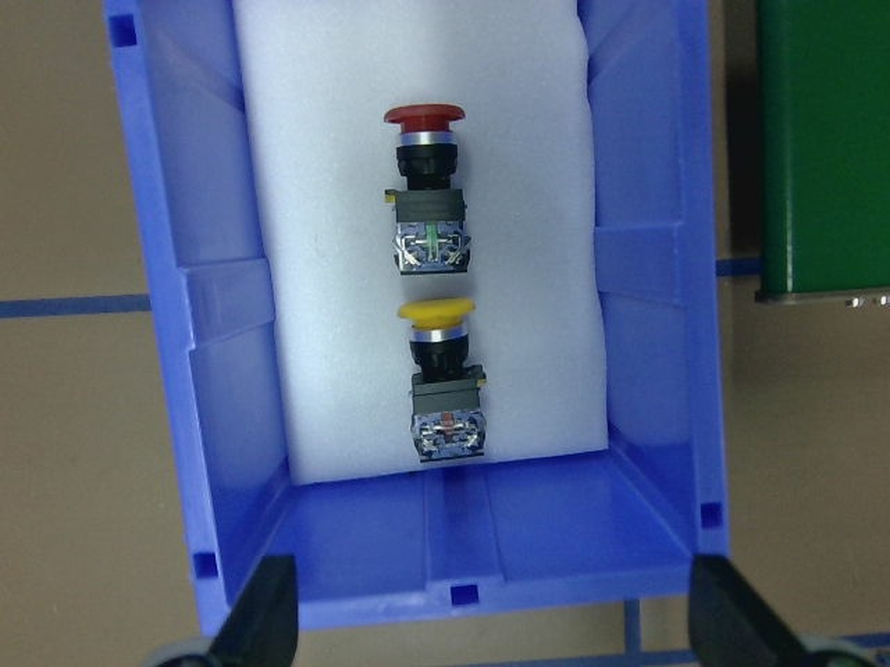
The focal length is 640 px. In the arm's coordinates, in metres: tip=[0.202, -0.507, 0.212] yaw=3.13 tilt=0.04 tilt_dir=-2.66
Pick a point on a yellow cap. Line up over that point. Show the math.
Yellow cap: at (440, 313)
Going straight down, the gripper lands at: (467, 424)
Error right in the image ~ -0.012 m
Error up in the image ~ 0.054 m
Image right, in the arm's axes = (cos(yaw), sin(yaw)) = (cos(3.13), sin(3.13)) = (-1.000, 0.012)
Image up, in the arm's axes = (-sin(yaw), cos(yaw)) = (-0.012, -1.000)
Move = error right * image right + error up * image up = -0.012 * (-1.000, 0.012) + 0.054 * (-0.012, -1.000) = (0.011, -0.054) m
Goal = tip + move = (0.202, -0.507) + (0.011, -0.054) = (0.213, -0.561) m
Distance to move = sqrt(0.011**2 + (-0.054)**2) = 0.055 m
Lined up before the move (within 0.02 m)? 0.055 >= 0.02, so no
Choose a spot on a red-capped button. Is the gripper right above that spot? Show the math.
Red-capped button: at (415, 117)
Going straight down, the gripper lands at: (467, 424)
Error right in the image ~ -0.022 m
Error up in the image ~ 0.144 m
Image right, in the arm's axes = (cos(yaw), sin(yaw)) = (cos(3.13), sin(3.13)) = (-1.000, 0.012)
Image up, in the arm's axes = (-sin(yaw), cos(yaw)) = (-0.012, -1.000)
Move = error right * image right + error up * image up = -0.022 * (-1.000, 0.012) + 0.144 * (-0.012, -1.000) = (0.020, -0.144) m
Goal = tip + move = (0.202, -0.507) + (0.020, -0.144) = (0.222, -0.651) m
Distance to move = sqrt(0.020**2 + (-0.144)**2) = 0.145 m
Lined up (within 0.02 m)? 0.145 >= 0.02, so no
